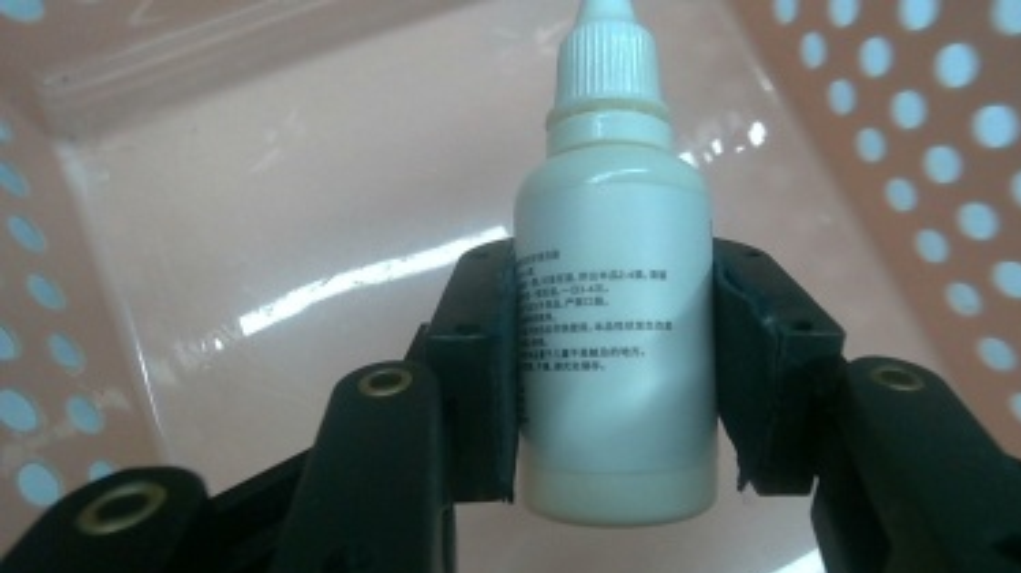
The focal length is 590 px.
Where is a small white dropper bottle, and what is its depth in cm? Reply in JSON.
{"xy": [615, 342], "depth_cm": 9.3}
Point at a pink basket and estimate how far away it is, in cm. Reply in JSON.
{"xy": [1011, 175], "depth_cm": 12.0}
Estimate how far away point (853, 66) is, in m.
0.145
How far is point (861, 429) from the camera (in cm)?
7.0
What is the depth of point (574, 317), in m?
0.095
